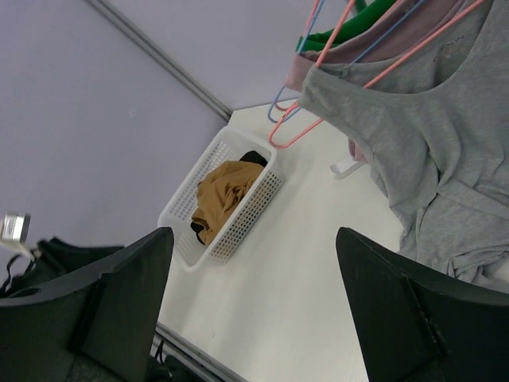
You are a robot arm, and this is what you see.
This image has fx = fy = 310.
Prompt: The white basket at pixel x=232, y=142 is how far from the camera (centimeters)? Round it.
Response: The white basket at pixel x=232, y=142 sits about 88 cm away.

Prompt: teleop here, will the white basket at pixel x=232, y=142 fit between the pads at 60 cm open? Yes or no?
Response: Yes

